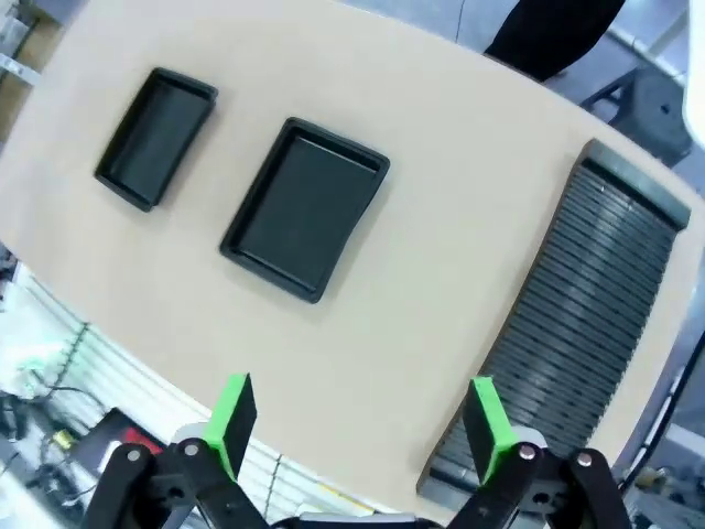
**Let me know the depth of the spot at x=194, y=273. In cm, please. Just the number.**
48.6

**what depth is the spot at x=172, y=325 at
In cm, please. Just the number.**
48.7

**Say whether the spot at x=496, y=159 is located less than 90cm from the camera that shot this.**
yes

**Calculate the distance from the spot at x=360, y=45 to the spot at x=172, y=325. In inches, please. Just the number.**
17.8

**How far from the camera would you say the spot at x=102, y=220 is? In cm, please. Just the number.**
50.3

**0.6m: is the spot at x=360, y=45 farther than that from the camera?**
no

